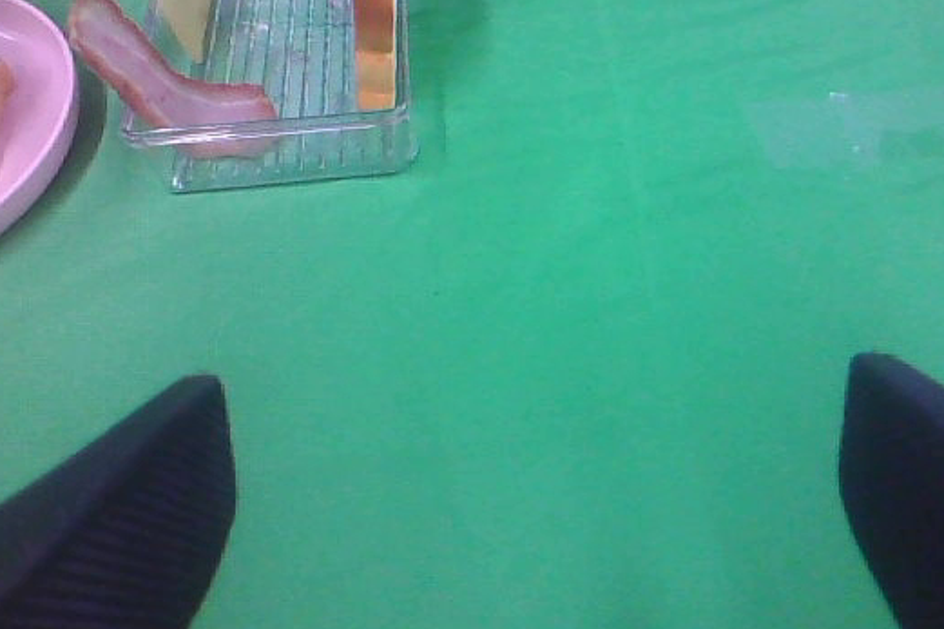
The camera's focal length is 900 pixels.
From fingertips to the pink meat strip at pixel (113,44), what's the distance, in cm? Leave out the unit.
36.6
